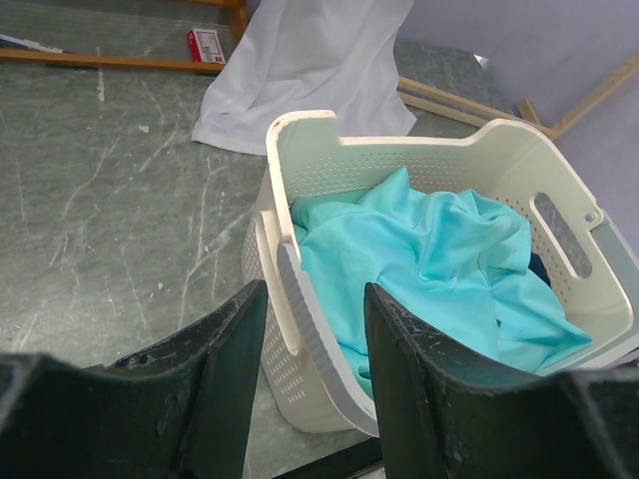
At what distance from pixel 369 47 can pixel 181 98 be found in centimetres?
32.2

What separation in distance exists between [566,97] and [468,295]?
0.687 meters

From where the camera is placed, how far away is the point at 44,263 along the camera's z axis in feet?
1.259

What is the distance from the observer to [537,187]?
478 millimetres

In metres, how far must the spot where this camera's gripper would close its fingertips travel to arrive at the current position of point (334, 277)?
0.218

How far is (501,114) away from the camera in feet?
2.522

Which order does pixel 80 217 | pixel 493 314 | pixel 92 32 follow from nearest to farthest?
pixel 493 314 < pixel 80 217 < pixel 92 32

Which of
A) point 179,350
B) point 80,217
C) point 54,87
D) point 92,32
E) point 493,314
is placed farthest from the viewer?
point 92,32

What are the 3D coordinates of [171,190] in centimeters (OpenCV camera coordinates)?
(-17.9, -6.4, 47.4)

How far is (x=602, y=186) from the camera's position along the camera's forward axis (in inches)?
30.56

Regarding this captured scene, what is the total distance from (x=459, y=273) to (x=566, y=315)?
169 millimetres

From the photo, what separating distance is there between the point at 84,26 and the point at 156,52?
99 mm

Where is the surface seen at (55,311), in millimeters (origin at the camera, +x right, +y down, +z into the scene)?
(-250, 66, 367)

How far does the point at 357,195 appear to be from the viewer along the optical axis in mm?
449

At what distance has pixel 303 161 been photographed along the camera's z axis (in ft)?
1.244

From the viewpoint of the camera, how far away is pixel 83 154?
455 mm

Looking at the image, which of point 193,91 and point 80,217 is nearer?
point 80,217

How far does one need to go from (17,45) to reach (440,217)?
1.821 ft

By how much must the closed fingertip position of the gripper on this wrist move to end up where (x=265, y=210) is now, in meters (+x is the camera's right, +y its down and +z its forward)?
(-0.046, -0.046, 0.179)

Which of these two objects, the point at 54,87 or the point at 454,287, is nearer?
the point at 454,287

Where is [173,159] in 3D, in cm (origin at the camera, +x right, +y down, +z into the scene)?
(-18.5, -10.6, 49.7)

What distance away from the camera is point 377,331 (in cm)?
12.0

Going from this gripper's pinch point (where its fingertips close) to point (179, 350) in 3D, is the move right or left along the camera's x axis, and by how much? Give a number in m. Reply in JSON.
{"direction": "left", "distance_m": 0.031}

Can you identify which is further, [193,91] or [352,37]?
[352,37]

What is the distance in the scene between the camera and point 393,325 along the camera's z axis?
3.93 inches

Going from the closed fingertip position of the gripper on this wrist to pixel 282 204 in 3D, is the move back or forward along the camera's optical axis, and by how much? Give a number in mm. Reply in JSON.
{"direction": "forward", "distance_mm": 128}

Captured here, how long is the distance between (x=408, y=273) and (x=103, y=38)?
0.541 metres
